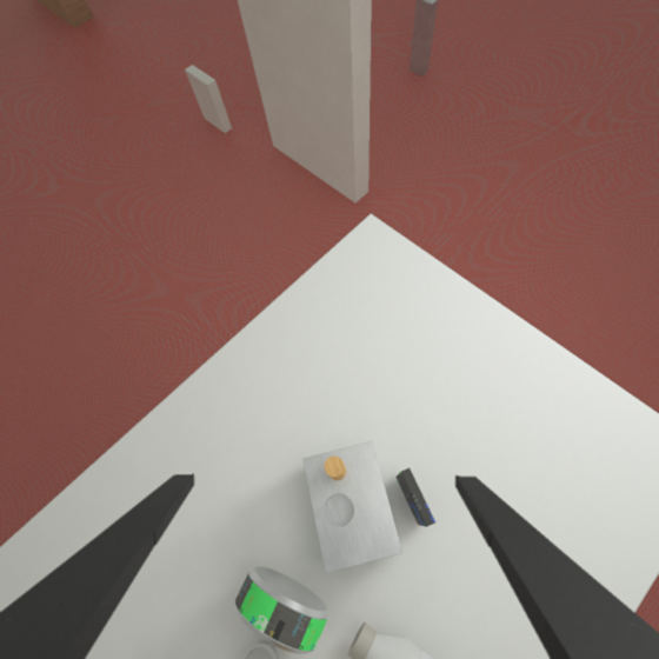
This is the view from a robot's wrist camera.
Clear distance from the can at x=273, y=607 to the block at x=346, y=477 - 3 cm
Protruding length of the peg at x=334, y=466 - 5 cm
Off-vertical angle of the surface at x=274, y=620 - 87°
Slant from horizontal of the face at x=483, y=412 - 0°
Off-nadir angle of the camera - 25°
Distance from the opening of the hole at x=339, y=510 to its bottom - 1 cm
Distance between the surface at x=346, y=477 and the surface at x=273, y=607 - 13 cm
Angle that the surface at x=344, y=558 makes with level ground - 0°
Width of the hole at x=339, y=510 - 3 cm
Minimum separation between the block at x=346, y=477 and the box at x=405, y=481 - 2 cm
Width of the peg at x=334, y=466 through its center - 2 cm
